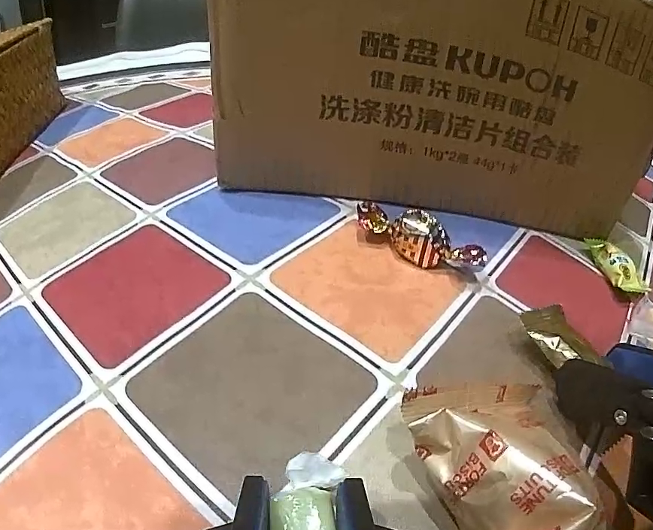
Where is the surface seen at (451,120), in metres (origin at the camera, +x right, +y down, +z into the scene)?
(0.060, -0.072, 0.213)

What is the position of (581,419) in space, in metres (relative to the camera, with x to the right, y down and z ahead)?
(0.095, 0.051, 0.144)

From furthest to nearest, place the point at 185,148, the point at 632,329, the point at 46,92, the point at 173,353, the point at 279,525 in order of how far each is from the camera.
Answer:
the point at 46,92, the point at 185,148, the point at 632,329, the point at 173,353, the point at 279,525

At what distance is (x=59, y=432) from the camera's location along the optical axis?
13.2 cm

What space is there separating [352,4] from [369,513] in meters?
0.19

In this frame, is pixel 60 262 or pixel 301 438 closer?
pixel 301 438

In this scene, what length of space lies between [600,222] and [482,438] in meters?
0.20

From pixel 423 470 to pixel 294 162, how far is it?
0.16 meters

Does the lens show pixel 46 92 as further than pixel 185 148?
Yes

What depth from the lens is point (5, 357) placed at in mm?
154

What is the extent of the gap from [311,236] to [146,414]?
0.12 metres

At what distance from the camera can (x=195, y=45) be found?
1.829 feet

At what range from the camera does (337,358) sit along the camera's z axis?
0.17 metres

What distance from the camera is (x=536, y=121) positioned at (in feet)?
0.68

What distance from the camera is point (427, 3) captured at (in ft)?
0.57

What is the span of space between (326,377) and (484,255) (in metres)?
0.09

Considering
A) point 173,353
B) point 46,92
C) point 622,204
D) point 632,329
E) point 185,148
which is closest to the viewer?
point 173,353

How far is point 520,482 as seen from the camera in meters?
0.10

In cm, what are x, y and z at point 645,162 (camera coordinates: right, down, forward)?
(17.5, -6.8, 21.0)

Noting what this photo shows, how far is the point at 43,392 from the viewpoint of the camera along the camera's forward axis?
0.469 feet

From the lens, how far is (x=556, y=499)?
9.0 centimetres

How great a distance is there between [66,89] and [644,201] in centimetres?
57.4
